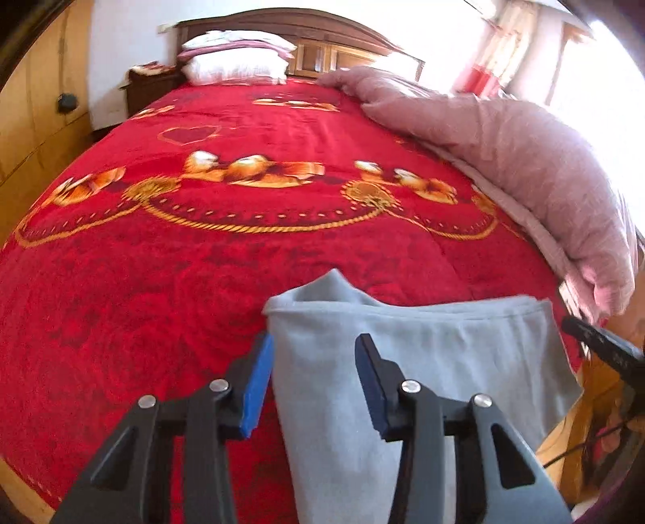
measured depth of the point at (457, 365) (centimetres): 15.9
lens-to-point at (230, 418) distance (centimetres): 6.5
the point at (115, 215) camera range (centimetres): 22.0
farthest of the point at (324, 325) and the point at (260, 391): point at (324, 325)
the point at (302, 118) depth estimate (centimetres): 56.2
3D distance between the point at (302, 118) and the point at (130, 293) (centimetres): 60.3
